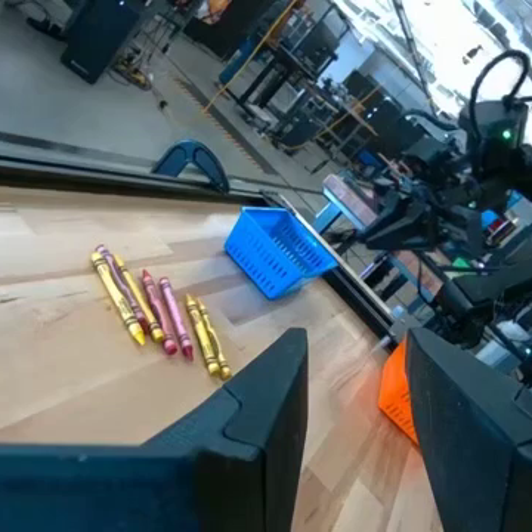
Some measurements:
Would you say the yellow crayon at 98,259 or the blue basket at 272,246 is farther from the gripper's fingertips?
The blue basket

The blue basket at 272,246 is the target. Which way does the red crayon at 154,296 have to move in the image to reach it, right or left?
Right

